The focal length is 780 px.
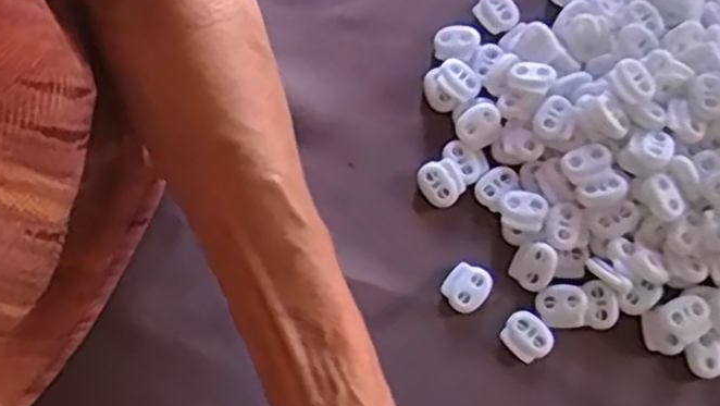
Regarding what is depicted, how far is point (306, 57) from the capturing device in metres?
0.400

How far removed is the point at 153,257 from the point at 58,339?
0.059 m

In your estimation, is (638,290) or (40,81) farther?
(638,290)

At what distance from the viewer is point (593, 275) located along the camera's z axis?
14.32 inches

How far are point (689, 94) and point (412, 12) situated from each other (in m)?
0.137

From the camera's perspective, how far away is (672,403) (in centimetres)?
35.0

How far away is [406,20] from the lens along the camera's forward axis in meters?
0.409

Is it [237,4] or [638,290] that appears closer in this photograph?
[237,4]

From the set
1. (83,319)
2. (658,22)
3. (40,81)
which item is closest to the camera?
(40,81)

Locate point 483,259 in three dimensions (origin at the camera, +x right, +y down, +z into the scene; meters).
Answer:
(0.057, 0.027, 0.370)

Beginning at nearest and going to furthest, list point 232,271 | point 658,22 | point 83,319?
1. point 232,271
2. point 83,319
3. point 658,22

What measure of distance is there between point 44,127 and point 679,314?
27.4 cm

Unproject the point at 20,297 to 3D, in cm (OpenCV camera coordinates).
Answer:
(-13.7, 3.8, 30.6)

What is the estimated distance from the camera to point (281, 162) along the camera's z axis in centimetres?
29.7

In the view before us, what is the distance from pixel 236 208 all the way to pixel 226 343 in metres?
0.088

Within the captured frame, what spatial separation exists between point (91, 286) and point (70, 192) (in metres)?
0.056

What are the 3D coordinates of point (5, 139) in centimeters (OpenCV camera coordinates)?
(-12.0, -2.1, 26.1)

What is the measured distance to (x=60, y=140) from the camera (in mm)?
276

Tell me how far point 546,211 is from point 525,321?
0.051m

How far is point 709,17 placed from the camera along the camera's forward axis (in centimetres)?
39.6

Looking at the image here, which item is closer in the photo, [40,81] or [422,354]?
[40,81]

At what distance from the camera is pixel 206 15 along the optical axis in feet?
0.980

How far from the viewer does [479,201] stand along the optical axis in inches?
14.78
